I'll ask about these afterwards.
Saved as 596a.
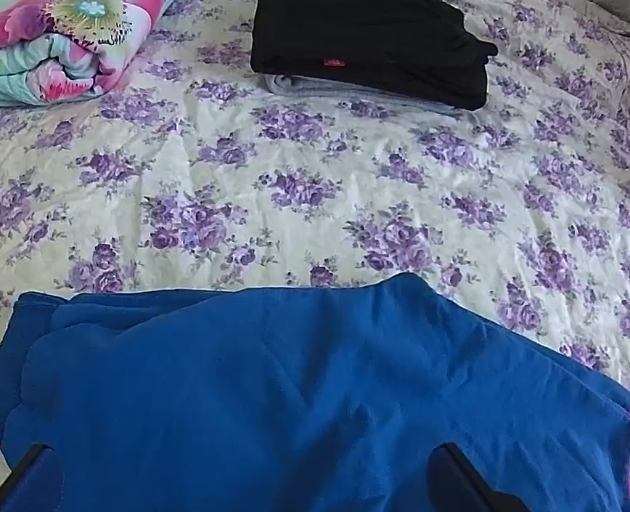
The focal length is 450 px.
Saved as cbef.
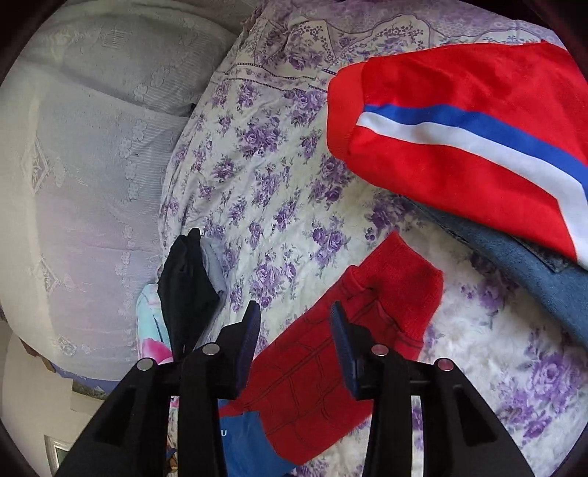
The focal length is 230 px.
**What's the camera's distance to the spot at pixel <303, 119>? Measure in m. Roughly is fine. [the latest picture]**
Roughly 0.31 m from the viewpoint.

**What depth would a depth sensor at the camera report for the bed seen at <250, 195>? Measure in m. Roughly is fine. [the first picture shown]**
0.35 m from the camera.

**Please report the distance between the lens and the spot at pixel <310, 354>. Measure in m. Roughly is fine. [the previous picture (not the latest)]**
That's 0.25 m.

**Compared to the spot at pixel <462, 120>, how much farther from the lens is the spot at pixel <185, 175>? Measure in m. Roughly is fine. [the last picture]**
The gap is 0.36 m.

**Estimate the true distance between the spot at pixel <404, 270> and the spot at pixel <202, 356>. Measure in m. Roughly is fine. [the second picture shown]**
Around 0.13 m.

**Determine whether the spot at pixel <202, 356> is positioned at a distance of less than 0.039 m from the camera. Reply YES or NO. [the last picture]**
NO.

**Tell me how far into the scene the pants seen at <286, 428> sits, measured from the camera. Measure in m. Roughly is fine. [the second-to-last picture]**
Depth: 0.22 m.

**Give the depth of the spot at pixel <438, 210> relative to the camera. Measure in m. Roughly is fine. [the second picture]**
0.12 m or so.

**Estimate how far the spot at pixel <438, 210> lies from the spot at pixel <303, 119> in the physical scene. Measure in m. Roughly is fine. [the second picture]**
Estimated: 0.27 m.

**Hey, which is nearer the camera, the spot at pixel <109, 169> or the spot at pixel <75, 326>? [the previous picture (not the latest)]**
The spot at pixel <75, 326> is the nearer one.

